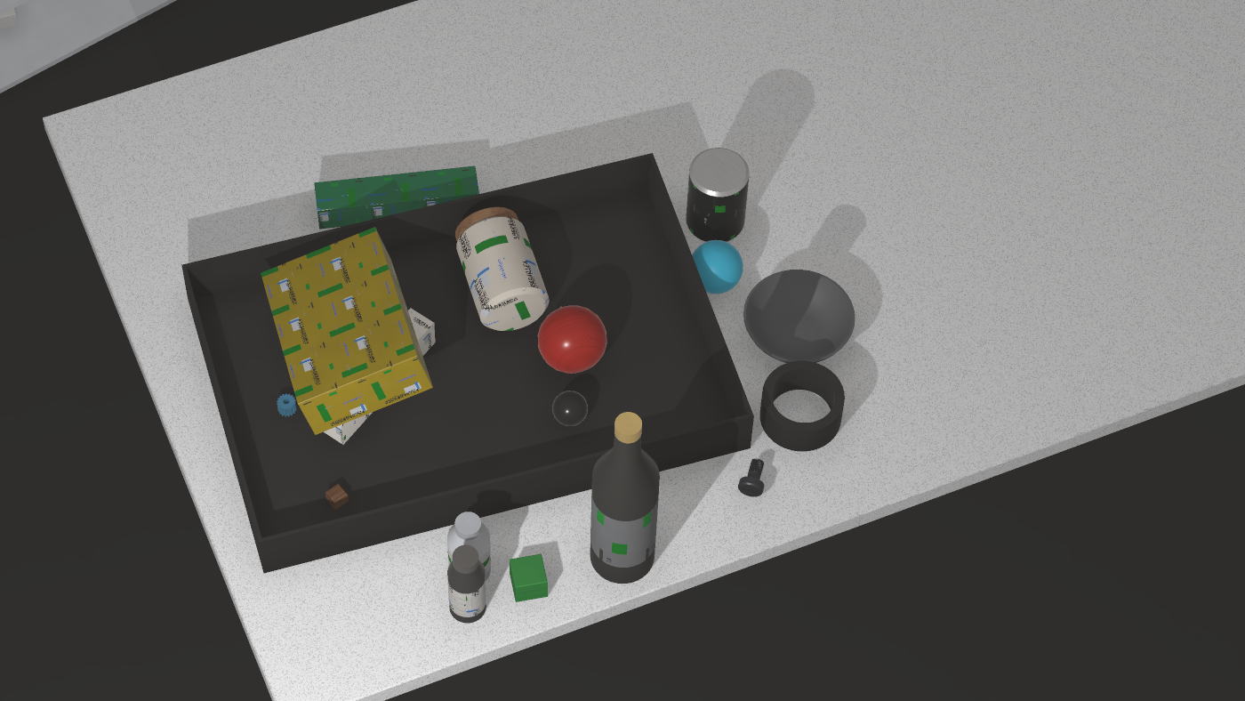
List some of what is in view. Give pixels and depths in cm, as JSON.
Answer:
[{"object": "bolt", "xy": [752, 479], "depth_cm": 359.3}]

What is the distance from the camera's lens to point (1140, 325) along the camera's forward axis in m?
3.76

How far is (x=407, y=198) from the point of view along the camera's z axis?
3.79 metres

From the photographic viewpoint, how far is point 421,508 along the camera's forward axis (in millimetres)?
3531

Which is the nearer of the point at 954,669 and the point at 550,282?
the point at 550,282

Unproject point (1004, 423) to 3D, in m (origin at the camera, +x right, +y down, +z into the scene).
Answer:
(0.463, 0.089, 3.678)

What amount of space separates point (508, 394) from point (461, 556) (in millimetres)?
315

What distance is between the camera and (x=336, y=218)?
3793 millimetres

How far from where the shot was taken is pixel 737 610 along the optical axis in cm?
448.6

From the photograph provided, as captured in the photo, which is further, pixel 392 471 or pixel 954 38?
pixel 954 38

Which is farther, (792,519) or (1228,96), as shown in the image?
(1228,96)

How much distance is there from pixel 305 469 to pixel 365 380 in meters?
0.16

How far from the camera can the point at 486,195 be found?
375.0 cm

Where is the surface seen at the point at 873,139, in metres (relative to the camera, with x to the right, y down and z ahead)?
(0.323, -0.272, 3.902)

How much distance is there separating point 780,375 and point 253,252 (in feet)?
2.16

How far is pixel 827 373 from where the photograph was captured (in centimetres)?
365.4

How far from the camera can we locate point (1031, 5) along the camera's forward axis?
4.03m

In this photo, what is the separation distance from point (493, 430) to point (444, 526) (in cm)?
14.3
